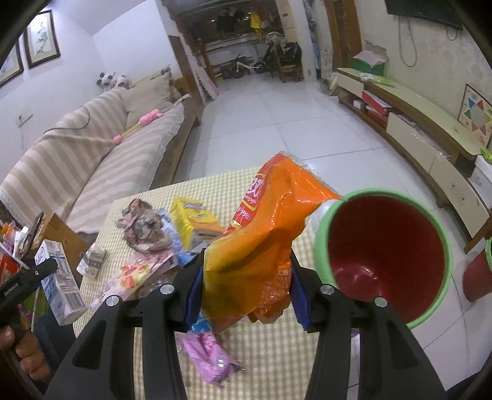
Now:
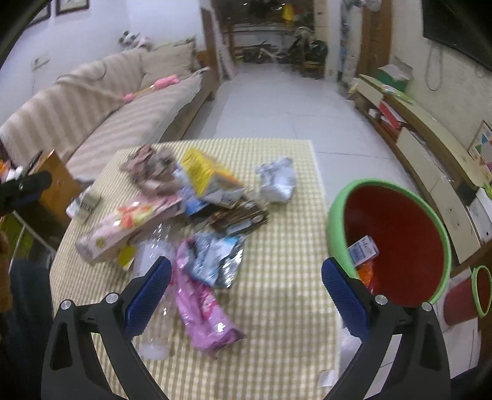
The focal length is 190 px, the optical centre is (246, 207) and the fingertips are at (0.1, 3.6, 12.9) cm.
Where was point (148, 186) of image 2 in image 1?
[140, 248]
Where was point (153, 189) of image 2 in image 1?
[145, 250]
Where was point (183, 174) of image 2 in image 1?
[172, 226]
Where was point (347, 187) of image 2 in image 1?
[331, 209]
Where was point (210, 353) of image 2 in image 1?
[216, 383]
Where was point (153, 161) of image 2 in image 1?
[139, 225]
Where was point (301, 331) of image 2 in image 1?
[298, 356]
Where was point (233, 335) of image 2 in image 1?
[232, 368]
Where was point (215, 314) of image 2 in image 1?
[215, 351]
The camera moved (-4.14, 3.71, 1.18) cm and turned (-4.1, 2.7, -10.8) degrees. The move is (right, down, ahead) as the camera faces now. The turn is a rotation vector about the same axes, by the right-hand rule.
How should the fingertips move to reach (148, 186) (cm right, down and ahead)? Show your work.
Match in image 1: (140, 248)
Lens distortion: too large to triangulate
Estimated depth: about 20.8 cm
Right of the camera: about -12.0 cm
Down from the camera: about -2.6 cm
From the fingertips = (right, down, depth) - fingertips = (-12.0, -2.6, 20.8) - (0.1, 3.6, 12.9) = (-12.1, -6.2, 7.9) cm
If I closed now, would that point be between the fingertips? no
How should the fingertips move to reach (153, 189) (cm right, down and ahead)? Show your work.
Match in image 1: (145, 250)
Lens distortion: too large to triangulate
Estimated depth: about 21.1 cm
Right of the camera: about -11.3 cm
Down from the camera: about -2.2 cm
From the fingertips = (right, down, depth) - fingertips = (-11.3, -2.2, 21.1) - (0.1, 3.6, 12.9) = (-11.4, -5.8, 8.2) cm
If I closed now, would that point be between the fingertips? no
